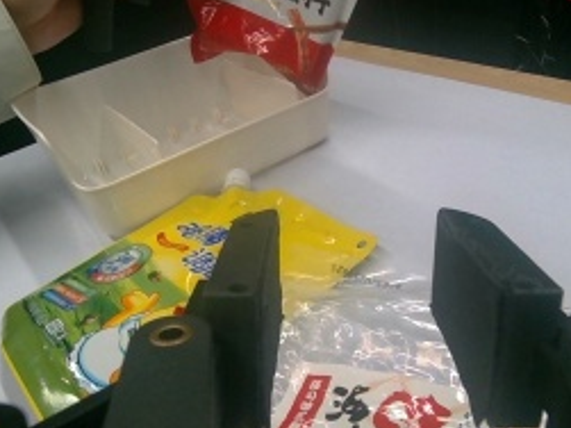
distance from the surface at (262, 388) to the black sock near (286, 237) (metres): Not in view.
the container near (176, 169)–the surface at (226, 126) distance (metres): 0.158
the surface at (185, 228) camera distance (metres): 0.349
